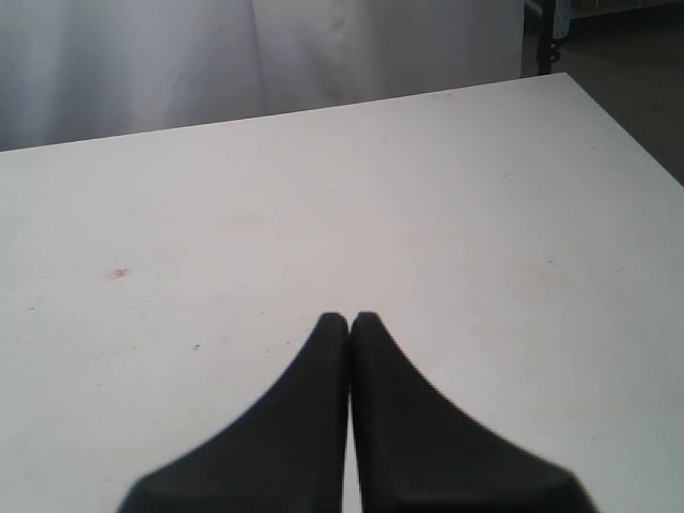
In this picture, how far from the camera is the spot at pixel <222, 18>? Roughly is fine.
75cm
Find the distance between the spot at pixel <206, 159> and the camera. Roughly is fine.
60cm
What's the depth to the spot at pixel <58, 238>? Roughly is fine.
51cm
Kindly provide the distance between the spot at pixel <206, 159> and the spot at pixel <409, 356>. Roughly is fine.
37cm
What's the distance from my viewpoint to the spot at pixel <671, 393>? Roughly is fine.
29cm
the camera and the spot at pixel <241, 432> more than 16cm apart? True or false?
False
